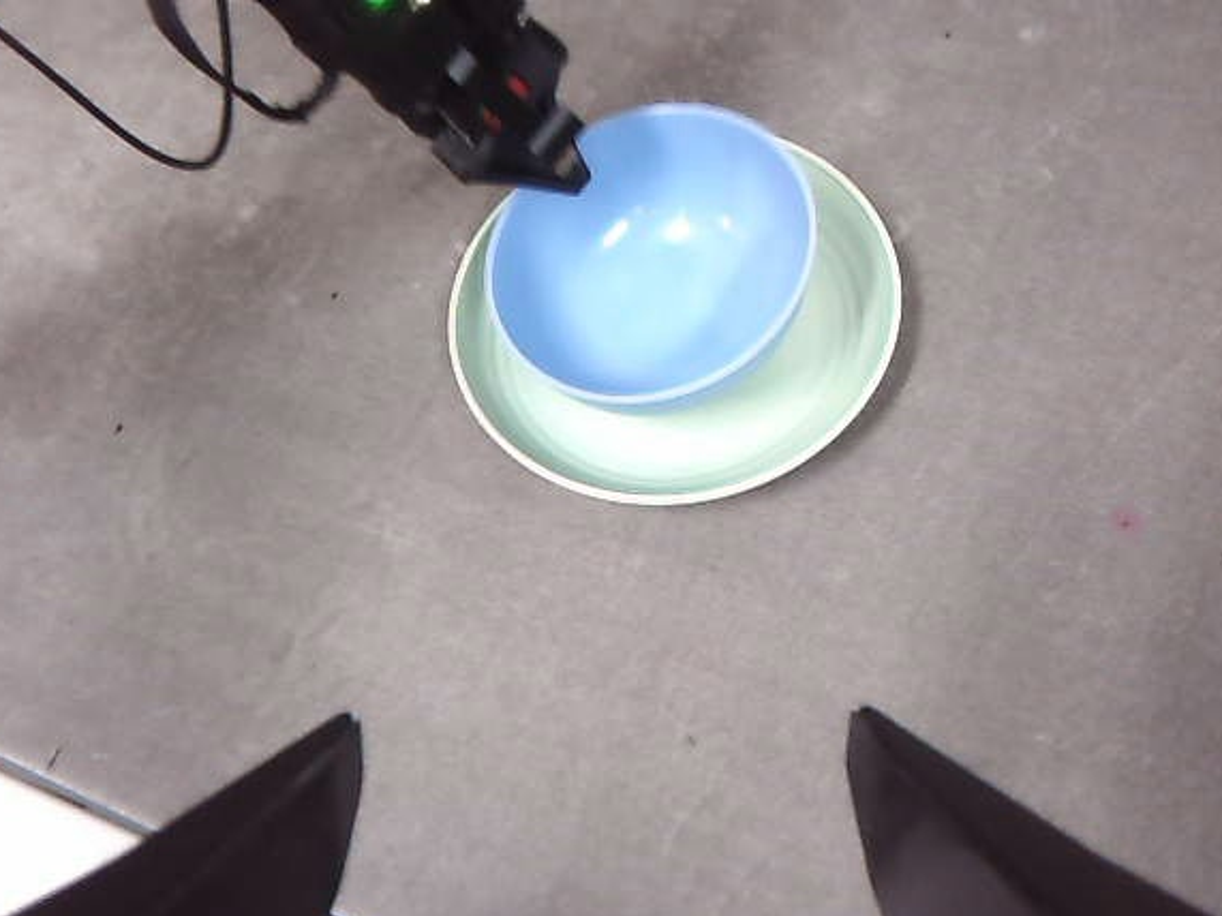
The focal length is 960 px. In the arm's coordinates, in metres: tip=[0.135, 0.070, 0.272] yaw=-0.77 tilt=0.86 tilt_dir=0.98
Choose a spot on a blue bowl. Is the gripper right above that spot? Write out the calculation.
Blue bowl: pixel (651, 245)
Going straight down, the gripper lands at: (739, 913)
Offset right in the image ≈ -0.023 m
Offset up in the image ≈ 0.295 m
Image right, in the arm's axes = (cos(yaw), sin(yaw)) = (cos(-0.77), sin(-0.77)) = (0.718, -0.696)
Image up, in the arm's axes = (-sin(yaw), cos(yaw)) = (0.696, 0.718)
Move = offset right × image right + offset up × image up = -0.023 × (0.718, -0.696) + 0.295 × (0.696, 0.718) = (0.189, 0.228) m
Goal = tip + move = (0.135, 0.070) + (0.189, 0.228) = (0.324, 0.298) m
Distance to move = √(0.189² + 0.228²) = 0.296 m
Lined up (within 0.02 m)? 0.296 ≥ 0.02, so no
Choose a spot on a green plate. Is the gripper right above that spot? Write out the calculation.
Green plate: pixel (822, 386)
Going straight down, the gripper lands at: (739, 913)
Offset right in the image ≈ 0.049 m
Offset up in the image ≈ 0.214 m
Image right, in the arm's axes = (cos(yaw), sin(yaw)) = (cos(-0.77), sin(-0.77)) = (0.718, -0.696)
Image up, in the arm's axes = (-sin(yaw), cos(yaw)) = (0.696, 0.718)
Move = offset right × image right + offset up × image up = 0.049 × (0.718, -0.696) + 0.214 × (0.696, 0.718) = (0.184, 0.120) m
Goal = tip + move = (0.135, 0.070) + (0.184, 0.120) = (0.319, 0.190) m
Distance to move = √(0.184² + 0.120²) = 0.220 m
Lined up (within 0.02 m)? 0.220 ≥ 0.02, so no
